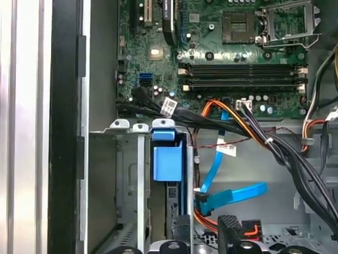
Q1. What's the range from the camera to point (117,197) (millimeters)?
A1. 368mm

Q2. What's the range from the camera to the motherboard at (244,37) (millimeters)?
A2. 346mm

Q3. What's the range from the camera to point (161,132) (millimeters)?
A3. 211mm

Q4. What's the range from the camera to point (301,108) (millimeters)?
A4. 338mm

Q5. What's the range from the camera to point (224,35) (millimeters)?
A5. 349mm

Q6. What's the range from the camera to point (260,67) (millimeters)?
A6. 337mm

